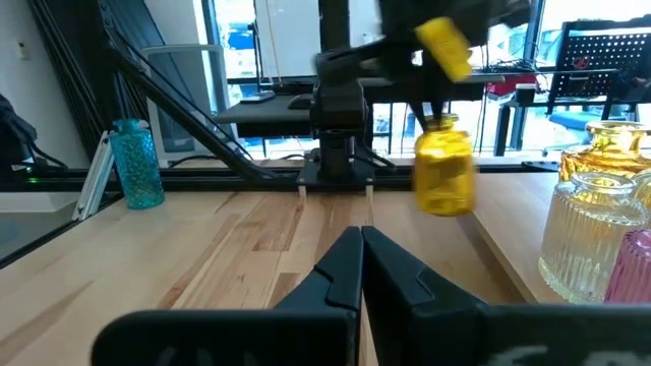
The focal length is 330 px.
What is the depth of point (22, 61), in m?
2.27
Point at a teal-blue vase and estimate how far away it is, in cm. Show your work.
Location: (132, 141)
Endpoints: (126, 119), (148, 208)
Size in pixels = sqrt((148 - 126)**2 + (208 - 119)**2) = 92 px
True size ~ 13.8 cm
Distance = focal length * true size / size in pixels = 330 * 13.8 / 92 = 49.5 cm
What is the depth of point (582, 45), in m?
1.80
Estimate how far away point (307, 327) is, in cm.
3.5
